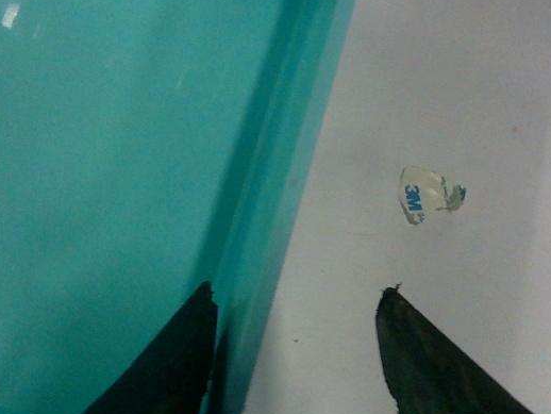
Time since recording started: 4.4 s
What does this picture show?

Two dark gripper fingertips reach in from the bottom of a close-up view of a teal surface with a raised rim beside a pale surface that has a torn scrap stuck to it.

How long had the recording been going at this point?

4.4 seconds

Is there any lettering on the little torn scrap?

Yes, there is printed lettering on it.

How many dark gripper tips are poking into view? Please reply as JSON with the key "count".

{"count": 2}

Can you measure the spot at [418, 152] to the white table at [464, 62], in cm? Format: JSON

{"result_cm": 5.4}

How far away does the spot at [418, 152] sit from the point where this was shot, in cm? Format: JSON

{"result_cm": 19.3}

checking depth order, the spot at [86, 94] or the spot at [486, 400] nearer the camera? Format: JSON

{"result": "spot at [486, 400]"}

Say how much deeper the white table at [464, 62] sits than the spot at [62, 155]. I need it in cm. Format: JSON

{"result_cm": 3.7}

